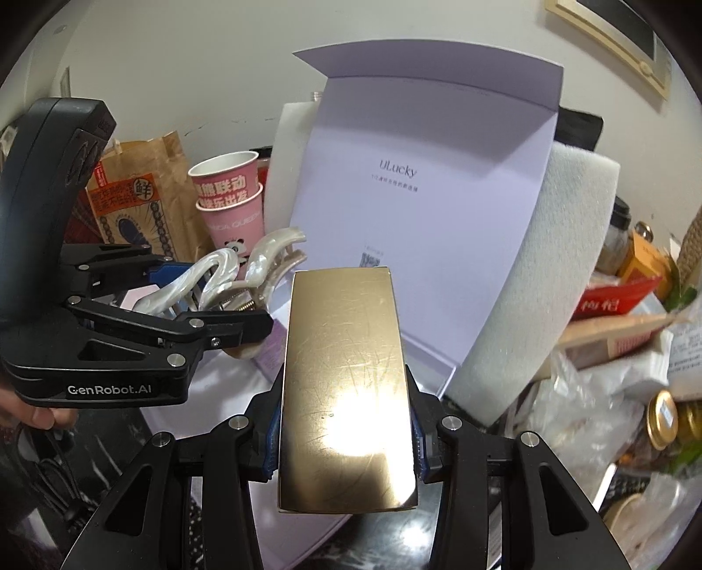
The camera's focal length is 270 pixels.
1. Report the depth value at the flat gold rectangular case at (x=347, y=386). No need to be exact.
Approximately 4 inches.
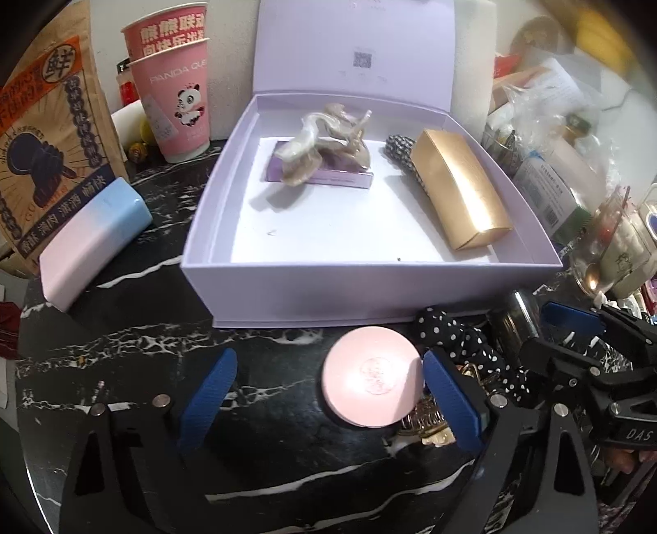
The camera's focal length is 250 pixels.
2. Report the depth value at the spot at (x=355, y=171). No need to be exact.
Approximately 8 inches.
